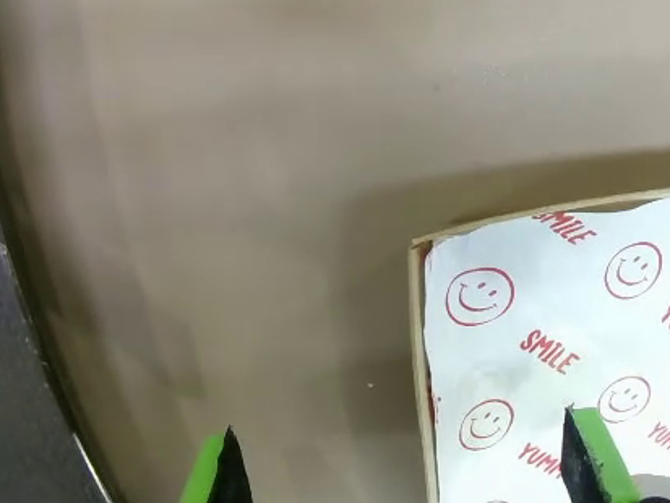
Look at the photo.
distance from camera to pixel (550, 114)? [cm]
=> 13.4 cm
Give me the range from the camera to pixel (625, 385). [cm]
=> 15.9 cm
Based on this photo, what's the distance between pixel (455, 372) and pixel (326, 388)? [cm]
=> 3.6 cm
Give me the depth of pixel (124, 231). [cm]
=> 14.9 cm
